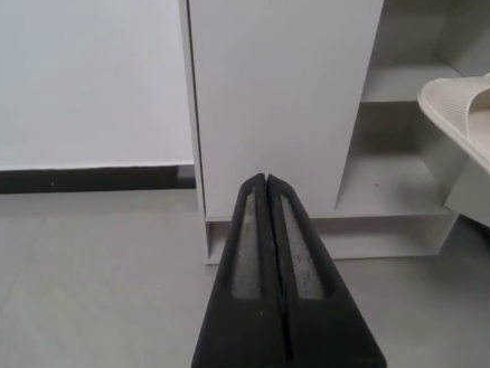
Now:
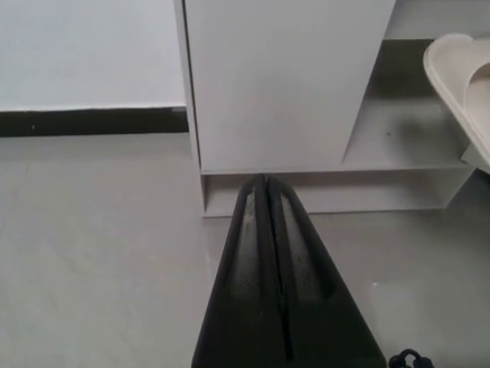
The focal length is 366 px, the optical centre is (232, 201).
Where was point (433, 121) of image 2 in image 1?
[417, 174]
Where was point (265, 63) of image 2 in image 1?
[261, 121]
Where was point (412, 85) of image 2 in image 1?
[394, 143]
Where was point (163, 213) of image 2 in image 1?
[169, 261]
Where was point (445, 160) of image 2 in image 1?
[430, 207]
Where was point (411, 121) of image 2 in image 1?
[396, 174]
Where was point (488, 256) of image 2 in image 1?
[482, 300]
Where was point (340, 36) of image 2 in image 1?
[323, 98]
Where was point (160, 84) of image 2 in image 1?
[169, 145]
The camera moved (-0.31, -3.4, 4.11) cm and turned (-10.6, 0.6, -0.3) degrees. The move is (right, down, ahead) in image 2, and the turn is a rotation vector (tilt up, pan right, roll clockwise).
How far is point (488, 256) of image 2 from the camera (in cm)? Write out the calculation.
Same point in image 1: (482, 300)
Lens distortion: too large to triangulate
Depth by eye ≈ 56.5 cm
